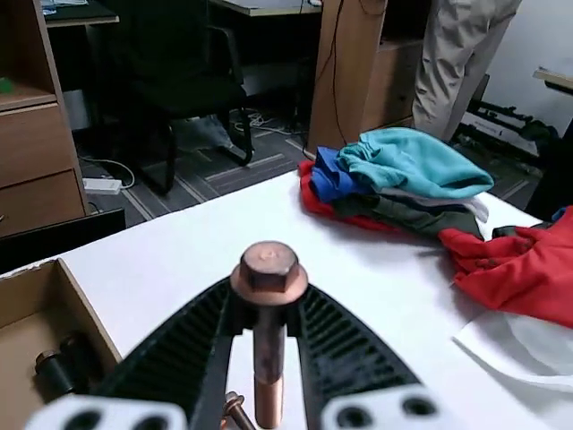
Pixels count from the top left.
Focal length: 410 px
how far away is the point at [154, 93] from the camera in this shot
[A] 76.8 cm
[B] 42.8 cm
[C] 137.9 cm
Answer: C
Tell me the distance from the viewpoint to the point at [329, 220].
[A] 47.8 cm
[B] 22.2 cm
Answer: A
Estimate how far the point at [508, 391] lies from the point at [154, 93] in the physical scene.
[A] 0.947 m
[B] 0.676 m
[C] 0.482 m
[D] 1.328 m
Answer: D
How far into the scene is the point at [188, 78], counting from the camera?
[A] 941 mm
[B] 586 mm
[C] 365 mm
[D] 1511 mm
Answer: D
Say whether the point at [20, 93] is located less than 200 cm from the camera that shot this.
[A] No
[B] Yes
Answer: B
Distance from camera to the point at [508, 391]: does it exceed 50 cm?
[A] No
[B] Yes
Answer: A
